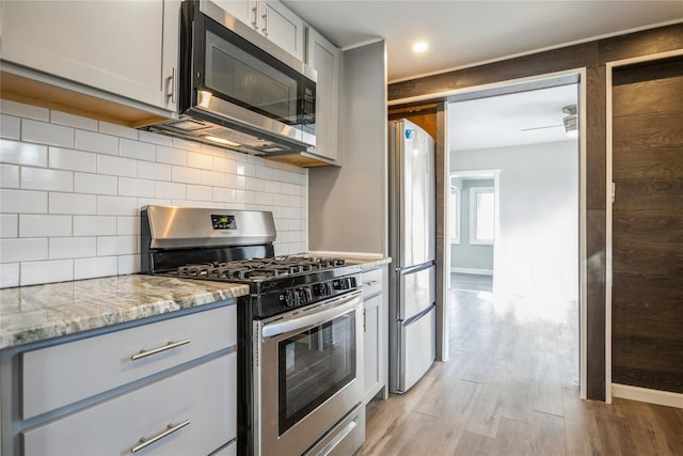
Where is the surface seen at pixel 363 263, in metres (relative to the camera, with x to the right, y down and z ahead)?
(0.12, 0.19, 2.04)

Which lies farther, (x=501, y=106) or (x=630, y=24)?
(x=501, y=106)

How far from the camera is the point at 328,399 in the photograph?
164 centimetres

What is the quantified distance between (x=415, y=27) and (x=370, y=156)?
32.4 inches

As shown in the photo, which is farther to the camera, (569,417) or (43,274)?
(569,417)

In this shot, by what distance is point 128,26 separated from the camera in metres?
1.28

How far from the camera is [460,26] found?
2.29 metres

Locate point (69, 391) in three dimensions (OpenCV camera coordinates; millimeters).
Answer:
(-598, 360, 824)

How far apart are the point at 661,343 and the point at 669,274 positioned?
1.44 ft

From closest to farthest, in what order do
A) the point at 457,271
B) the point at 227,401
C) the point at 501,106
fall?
1. the point at 227,401
2. the point at 501,106
3. the point at 457,271

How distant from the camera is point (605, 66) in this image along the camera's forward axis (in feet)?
7.89

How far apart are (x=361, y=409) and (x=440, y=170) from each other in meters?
1.97

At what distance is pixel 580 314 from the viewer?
8.17ft

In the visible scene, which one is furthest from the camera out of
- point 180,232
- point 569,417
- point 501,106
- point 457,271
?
point 457,271

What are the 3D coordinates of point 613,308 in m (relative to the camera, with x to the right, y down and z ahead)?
(1.79, 0.53, 2.47)

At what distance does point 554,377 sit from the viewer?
108 inches

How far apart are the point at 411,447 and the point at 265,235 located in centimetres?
136

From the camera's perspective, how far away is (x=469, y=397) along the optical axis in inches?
95.6

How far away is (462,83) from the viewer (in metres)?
2.88

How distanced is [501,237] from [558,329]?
2.34 meters

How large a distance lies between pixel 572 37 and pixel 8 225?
3.11 meters

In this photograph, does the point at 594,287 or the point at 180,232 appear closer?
the point at 180,232

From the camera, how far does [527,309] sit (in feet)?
16.3
